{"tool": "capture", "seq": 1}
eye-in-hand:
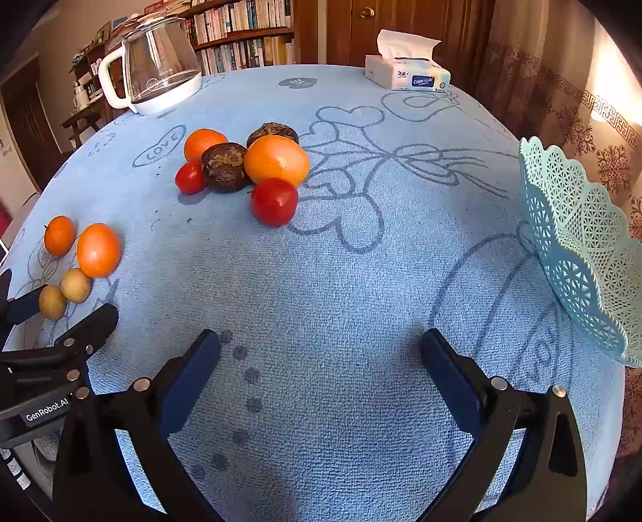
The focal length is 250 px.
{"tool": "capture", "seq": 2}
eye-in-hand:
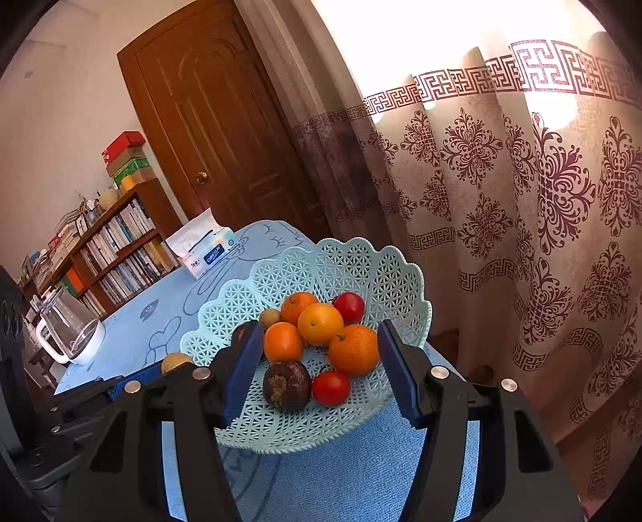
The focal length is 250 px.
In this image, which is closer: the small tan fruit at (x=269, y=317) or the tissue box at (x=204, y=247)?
The small tan fruit.
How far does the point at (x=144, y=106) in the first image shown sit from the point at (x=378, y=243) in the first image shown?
About 0.470 m.
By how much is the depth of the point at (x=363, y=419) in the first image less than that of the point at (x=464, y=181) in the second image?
0.271 m.
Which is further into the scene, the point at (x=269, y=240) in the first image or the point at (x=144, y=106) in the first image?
The point at (x=144, y=106) in the first image.
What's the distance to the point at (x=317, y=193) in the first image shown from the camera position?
About 0.164 m.
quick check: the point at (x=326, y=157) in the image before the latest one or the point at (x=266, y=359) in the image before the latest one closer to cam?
The point at (x=266, y=359) in the image before the latest one.
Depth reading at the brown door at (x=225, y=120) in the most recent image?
About 1.132 m.
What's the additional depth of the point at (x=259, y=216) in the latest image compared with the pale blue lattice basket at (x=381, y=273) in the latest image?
About 1.184 m.
